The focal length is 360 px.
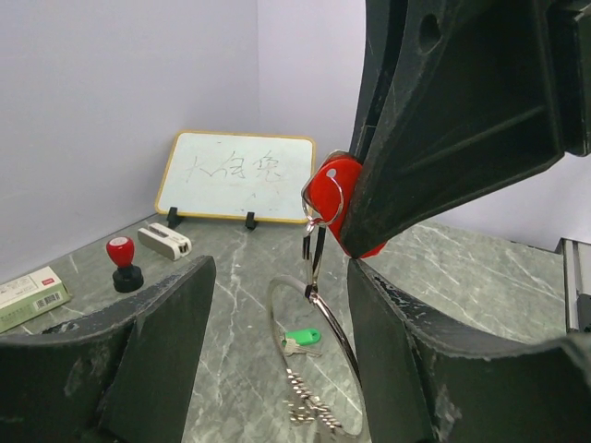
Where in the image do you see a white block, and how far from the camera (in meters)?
(163, 240), 0.594 meters

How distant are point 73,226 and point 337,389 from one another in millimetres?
531

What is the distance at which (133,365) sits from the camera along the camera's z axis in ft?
0.243

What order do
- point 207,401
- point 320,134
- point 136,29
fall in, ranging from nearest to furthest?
point 207,401
point 136,29
point 320,134

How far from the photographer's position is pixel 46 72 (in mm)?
531

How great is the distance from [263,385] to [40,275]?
34.4 cm

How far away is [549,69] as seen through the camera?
0.099 metres

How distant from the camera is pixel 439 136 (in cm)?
11.6

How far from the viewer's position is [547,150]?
117 mm

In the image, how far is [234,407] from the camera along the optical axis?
1.185 ft

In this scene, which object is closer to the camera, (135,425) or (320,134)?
(135,425)

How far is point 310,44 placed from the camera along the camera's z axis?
2.608 feet

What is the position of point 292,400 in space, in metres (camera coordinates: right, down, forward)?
(-0.002, 0.180, 0.368)

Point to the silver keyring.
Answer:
(293, 347)

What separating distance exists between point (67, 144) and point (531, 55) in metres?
0.660

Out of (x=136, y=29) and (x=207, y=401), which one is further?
(x=136, y=29)

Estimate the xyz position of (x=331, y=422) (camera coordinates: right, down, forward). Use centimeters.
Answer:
(3.5, 18.9, 34.3)

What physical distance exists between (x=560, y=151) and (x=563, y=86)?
2.3 cm

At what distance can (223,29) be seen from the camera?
77.4 centimetres
